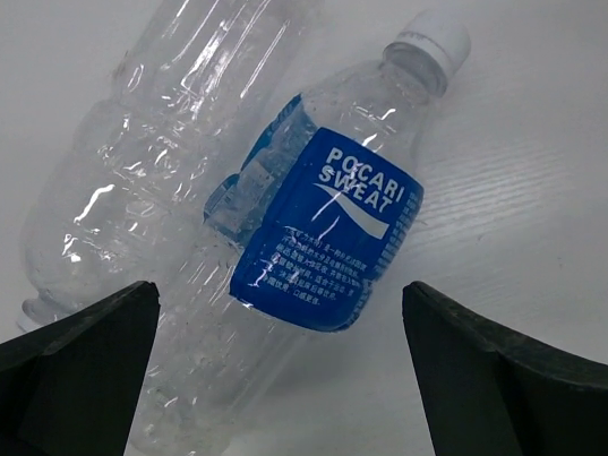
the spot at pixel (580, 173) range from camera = 0.221 m.
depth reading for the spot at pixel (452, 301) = 0.122 m.
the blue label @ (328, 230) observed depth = 0.153 m.
